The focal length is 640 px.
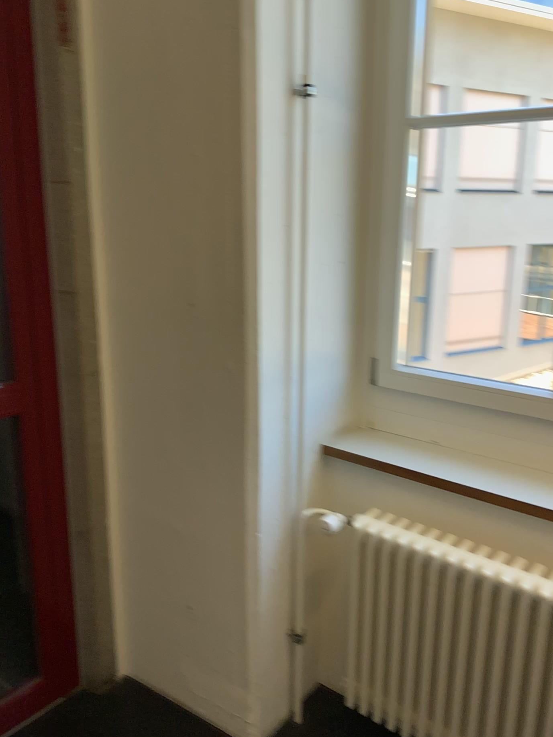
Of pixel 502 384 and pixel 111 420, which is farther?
pixel 111 420

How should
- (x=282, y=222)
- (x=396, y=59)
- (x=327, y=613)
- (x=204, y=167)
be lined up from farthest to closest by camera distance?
(x=327, y=613) > (x=396, y=59) > (x=282, y=222) > (x=204, y=167)

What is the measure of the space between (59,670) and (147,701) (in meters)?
0.30

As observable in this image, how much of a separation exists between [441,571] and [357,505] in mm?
361

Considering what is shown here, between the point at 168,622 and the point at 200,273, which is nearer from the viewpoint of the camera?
the point at 200,273

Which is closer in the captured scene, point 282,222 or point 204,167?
point 204,167

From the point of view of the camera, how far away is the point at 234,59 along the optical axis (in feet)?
4.86

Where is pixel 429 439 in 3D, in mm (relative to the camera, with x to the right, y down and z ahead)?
(472, 217, 1979)

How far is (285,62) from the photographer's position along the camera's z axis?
1621 mm

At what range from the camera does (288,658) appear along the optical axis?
214cm

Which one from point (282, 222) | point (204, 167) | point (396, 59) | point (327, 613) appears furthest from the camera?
point (327, 613)

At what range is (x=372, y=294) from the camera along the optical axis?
2.01 metres

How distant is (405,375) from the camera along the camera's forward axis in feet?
6.55

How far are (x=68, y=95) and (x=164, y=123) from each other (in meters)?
0.33

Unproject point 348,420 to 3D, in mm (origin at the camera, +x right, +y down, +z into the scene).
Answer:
(241, 175, 2148)

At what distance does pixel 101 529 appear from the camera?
2.09m

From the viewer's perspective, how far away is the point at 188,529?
1.91 m

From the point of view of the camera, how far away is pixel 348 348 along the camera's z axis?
6.82 feet

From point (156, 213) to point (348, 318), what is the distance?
0.70 meters

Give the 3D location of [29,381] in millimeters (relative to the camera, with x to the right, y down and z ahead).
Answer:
(-727, 39, 1891)

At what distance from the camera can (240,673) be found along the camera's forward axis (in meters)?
1.92

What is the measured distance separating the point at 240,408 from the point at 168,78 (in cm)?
87

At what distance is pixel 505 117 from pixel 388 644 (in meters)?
1.45
